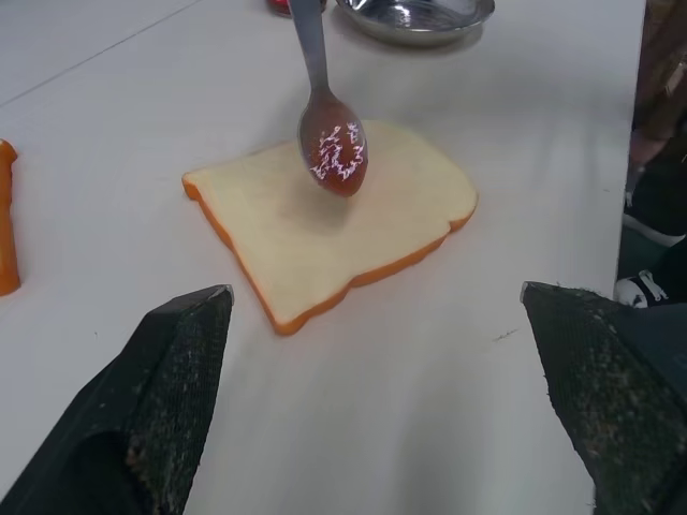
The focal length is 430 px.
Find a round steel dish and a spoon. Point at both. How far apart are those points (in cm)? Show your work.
Round steel dish: at (425, 32), depth ≈ 33.5 cm
Spoon: at (333, 142), depth ≈ 17.8 cm
Gap across the image ≈ 15.0 cm
Depth gap = 33.5 − 17.8 = 15.7 cm
Distance = √(gap across the image² + depth gap²) = √(15.0² + 15.7²) = 21.7 cm
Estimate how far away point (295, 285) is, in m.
0.189
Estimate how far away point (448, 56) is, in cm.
35.3
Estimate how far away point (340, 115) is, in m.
0.182
